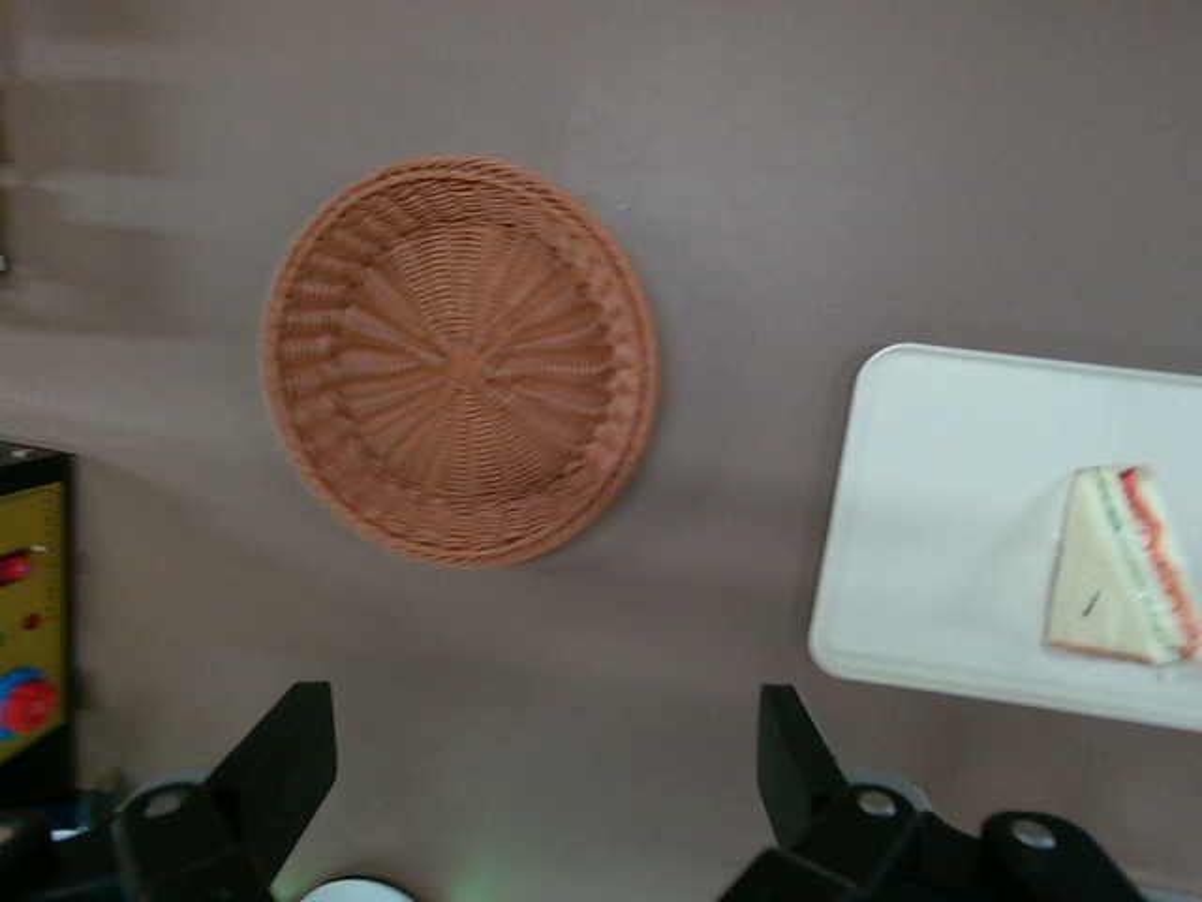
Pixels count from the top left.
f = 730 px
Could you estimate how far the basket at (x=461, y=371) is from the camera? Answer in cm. 56.1 cm.
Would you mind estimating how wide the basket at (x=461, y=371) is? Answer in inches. It's about 11.4 in across.
